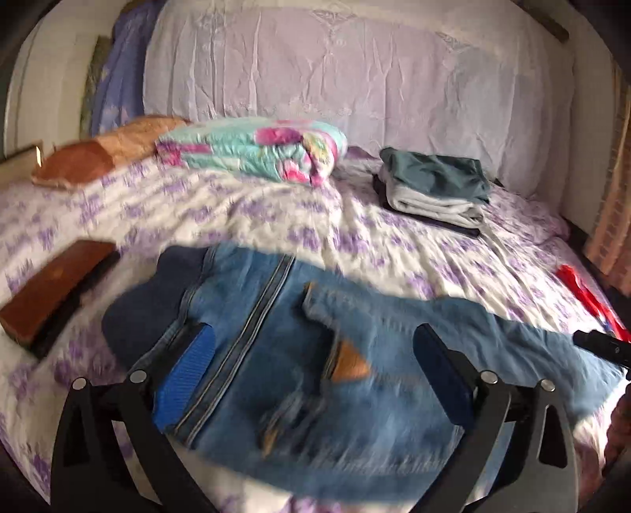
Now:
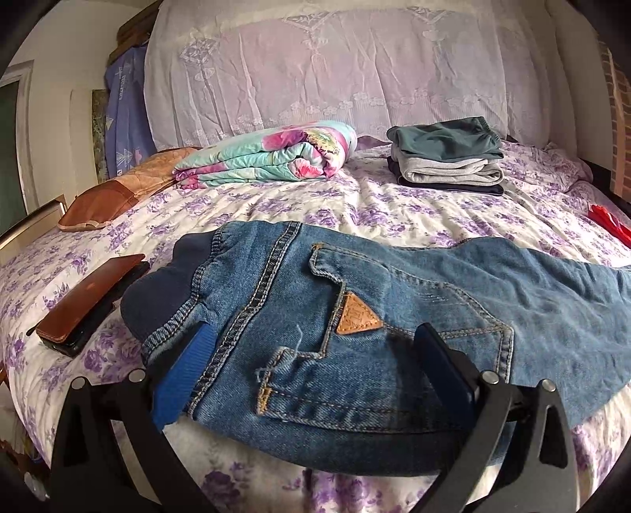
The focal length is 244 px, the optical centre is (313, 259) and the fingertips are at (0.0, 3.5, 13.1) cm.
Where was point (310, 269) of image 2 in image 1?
[304, 312]
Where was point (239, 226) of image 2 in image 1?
[232, 250]
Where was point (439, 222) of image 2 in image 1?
[417, 261]
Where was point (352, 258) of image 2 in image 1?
[343, 303]
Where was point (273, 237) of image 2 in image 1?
[268, 271]
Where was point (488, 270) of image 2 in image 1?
[458, 330]
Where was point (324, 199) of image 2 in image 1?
[309, 214]
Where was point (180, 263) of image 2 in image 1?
[165, 276]
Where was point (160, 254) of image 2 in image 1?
[132, 244]
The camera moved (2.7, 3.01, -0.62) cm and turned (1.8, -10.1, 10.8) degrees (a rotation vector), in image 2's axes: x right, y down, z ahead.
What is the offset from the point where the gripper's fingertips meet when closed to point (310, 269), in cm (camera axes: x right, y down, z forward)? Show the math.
In image 1: (304, 312)
Lens distortion: small
With the camera's turn undone = (304, 312) rotated by (-1.8, 10.1, -10.8) degrees = (358, 317)
Disparity in x = 358 - 310 = 48 px
Pixels from centre = 358 - 313 = 45 px
Depth = (focal length × move right - pixels from centre × move ahead) / disparity = (244 × 2.7 - 45 × (-0.62)) / 48 = (658.8 - (-27.9)) / 48 = 686.7 / 48 = 14.3 cm
Right of the camera = (x - centre x) × depth / focal length = (310 - 313) × 14.3 / 244 = -0.2 cm
Down from the camera = (y - centre y) × depth / focal length = (269 - 259) × 14.3 / 244 = 0.6 cm
From the fingertips = (right, down, depth) - fingertips = (-0.2, 0.6, 14.3) - (0.0, 3.5, 13.1) = (-0.2, -2.9, 1.2) cm
Is that point where the fingertips would close? no
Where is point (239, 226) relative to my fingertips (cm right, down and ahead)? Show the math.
In image 1: (232, 250)
Lens distortion: small
With the camera's turn undone = (232, 250) rotated by (-1.8, 10.1, -10.8) degrees = (278, 269)
Disparity in y = 269 - 226 = 43 px
Pixels from centre = 269 - 259 = 10 px
Depth = (focal length × move down - pixels from centre × move ahead) / disparity = (244 × 3.01 - 10 × (-0.62)) / 43 = (734.44 - (-6.2)) / 43 = 740.64 / 43 = 17.2 cm
Right of the camera ≈ -5.4 cm
Down from the camera ≈ -2.4 cm
From the fingertips = (right, down, depth) - fingertips = (-5.4, -2.4, 17.2) - (0.0, 3.5, 13.1) = (-5.4, -5.9, 4.1) cm
Is that point where the fingertips would close? no
